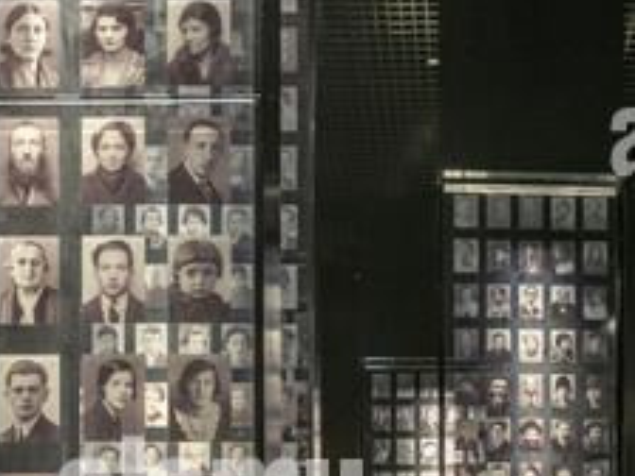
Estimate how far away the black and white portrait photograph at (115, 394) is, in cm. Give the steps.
Edge pixels: (112, 357), (112, 442)
True size ≈ 14.5 cm
Size in the image = 442 - 357 = 85 px
Focal length ≈ 2160 px
Depth = focal length · true size / size in the image = 2160 · 14.5 / 85 = 368.5 cm
